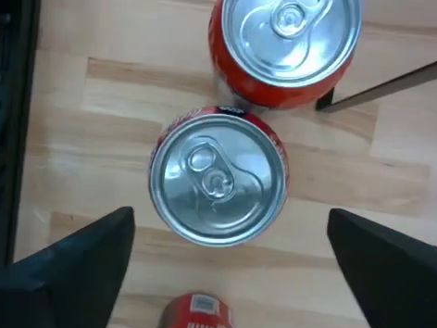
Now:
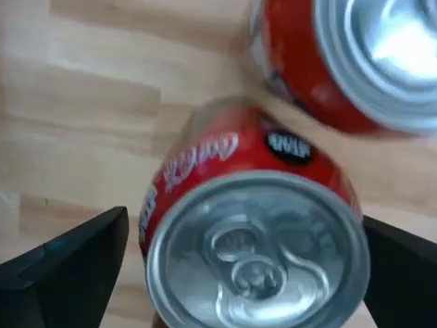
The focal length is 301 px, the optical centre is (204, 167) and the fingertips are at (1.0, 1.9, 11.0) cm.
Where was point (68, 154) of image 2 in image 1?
[91, 176]
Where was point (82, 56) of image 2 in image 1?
[105, 103]
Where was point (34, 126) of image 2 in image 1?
[67, 156]
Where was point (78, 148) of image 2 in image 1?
[98, 171]
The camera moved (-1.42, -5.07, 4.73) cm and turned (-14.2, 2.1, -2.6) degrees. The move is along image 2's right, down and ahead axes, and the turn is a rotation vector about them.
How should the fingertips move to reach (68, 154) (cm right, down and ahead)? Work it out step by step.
Match in image 1: (91, 176)
Lens distortion: small
With the camera's turn undone = (91, 176) rotated by (14.2, -2.1, 2.6) degrees = (76, 94)
Parallax in y = 94 - 154 = -60 px
Pixels from centre = 94 - 167 = -73 px
Depth = (focal length * move down - pixels from centre * move ahead) / parallax = (301 * (-5.07) - (-73) * 4.73) / (-60) = (-1526.07 - (-345.29)) / (-60) = -1180.78 / (-60) = 19.7 cm
Right of the camera = (x - centre x) * depth / focal length = (68 - 204) * 19.7 / 301 = -8.9 cm
Down from the camera = (y - centre y) * depth / focal length = (154 - 167) * 19.7 / 301 = -0.9 cm
From the fingertips = (right, down, depth) - fingertips = (-8.9, -0.9, 19.7) - (1.0, 1.9, 11.0) = (-9.9, -2.8, 8.7) cm
Would the fingertips close on that exact spot? no
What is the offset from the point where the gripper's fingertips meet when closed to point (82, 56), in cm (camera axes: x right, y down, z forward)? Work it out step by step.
Match in image 1: (105, 103)
Lens distortion: small
With the camera's turn undone = (105, 103) rotated by (14.2, -2.1, 2.6) degrees = (88, 12)
Parallax in y = 12 - 56 = -44 px
Pixels from centre = 12 - 167 = -155 px
Depth = (focal length * move down - pixels from centre * move ahead) / parallax = (301 * (-5.07) - (-155) * 4.73) / (-44) = (-1526.07 - (-733.15)) / (-44) = -792.92 / (-44) = 18.0 cm
Right of the camera = (x - centre x) * depth / focal length = (82 - 204) * 18.0 / 301 = -7.3 cm
Down from the camera = (y - centre y) * depth / focal length = (56 - 167) * 18.0 / 301 = -6.6 cm
From the fingertips = (right, down, depth) - fingertips = (-7.3, -6.6, 18.0) - (1.0, 1.9, 11.0) = (-8.3, -8.5, 7.0) cm
Would the fingertips close on that exact spot? no
